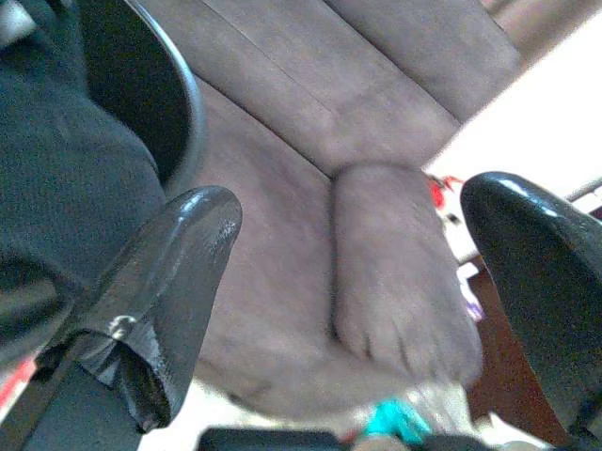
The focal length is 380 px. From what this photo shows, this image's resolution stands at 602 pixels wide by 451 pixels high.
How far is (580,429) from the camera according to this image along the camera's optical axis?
6.6 cm

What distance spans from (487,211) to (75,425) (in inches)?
3.66

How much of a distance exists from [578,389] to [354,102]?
89.3cm

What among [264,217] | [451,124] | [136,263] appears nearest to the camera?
[136,263]

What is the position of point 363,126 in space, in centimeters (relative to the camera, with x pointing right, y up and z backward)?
(14.8, 22.7, -92.6)

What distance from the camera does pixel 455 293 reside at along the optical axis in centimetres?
74.3

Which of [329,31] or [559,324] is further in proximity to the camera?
[329,31]

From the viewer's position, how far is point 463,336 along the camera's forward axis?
0.678m

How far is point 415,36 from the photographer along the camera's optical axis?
87.6 centimetres

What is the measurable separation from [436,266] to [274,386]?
41.2 centimetres

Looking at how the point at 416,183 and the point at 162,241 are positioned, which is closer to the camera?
the point at 162,241

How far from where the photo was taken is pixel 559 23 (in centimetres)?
103.3

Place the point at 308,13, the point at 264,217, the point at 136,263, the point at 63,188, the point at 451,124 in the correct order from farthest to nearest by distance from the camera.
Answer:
the point at 451,124 > the point at 308,13 > the point at 264,217 > the point at 63,188 > the point at 136,263

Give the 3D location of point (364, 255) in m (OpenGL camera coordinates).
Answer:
(0.121, -0.071, -0.744)

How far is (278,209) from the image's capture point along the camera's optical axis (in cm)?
73.4

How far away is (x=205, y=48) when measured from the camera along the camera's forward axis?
811 millimetres

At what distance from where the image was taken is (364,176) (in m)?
0.946

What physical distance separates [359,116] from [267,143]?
237 mm

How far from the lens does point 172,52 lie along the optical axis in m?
0.287

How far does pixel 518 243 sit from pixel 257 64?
83.9 centimetres

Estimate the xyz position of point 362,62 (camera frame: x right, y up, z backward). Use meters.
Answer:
(0.139, 0.366, -0.883)

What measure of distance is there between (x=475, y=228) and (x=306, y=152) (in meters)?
0.861

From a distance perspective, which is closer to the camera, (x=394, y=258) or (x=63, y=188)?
(x=63, y=188)
